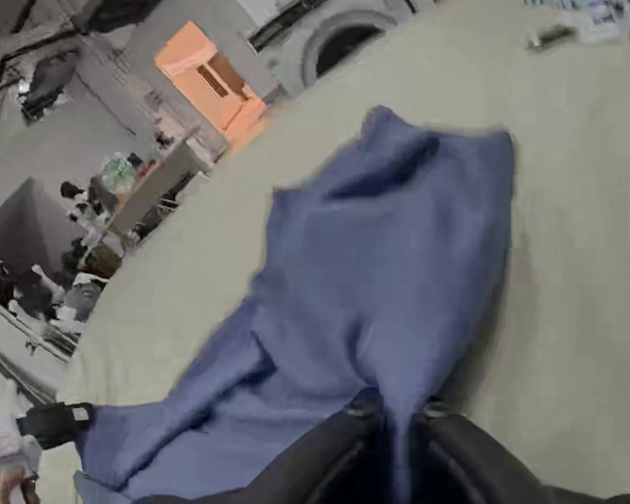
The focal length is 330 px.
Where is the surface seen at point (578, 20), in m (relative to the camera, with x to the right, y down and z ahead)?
(0.270, -0.263, 0.214)

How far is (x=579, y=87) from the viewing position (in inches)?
6.57

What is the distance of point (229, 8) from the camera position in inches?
183.90

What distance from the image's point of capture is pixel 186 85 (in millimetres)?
5564

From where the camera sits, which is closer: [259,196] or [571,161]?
[571,161]

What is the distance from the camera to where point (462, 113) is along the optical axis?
0.821 feet

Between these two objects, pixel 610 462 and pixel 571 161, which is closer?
pixel 610 462

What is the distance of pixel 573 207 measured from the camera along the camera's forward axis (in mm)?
129

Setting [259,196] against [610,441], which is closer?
[610,441]

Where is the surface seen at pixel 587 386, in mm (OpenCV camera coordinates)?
(99, 53, 85)

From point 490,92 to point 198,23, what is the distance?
6449mm

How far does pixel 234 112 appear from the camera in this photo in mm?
6016

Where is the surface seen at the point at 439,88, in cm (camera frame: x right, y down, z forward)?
(13.0, -18.4, 31.4)

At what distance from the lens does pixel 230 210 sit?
1.806 feet

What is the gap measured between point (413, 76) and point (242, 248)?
320 mm

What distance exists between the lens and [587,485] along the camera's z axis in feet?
0.214

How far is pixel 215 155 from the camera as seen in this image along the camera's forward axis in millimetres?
5993

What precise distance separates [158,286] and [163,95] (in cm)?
639.1

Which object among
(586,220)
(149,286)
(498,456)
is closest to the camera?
(498,456)

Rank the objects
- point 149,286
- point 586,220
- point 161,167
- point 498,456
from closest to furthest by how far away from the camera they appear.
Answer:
point 498,456, point 586,220, point 149,286, point 161,167

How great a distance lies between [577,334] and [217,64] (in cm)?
669.3

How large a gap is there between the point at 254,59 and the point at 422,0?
5259mm

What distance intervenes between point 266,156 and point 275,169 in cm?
12.5
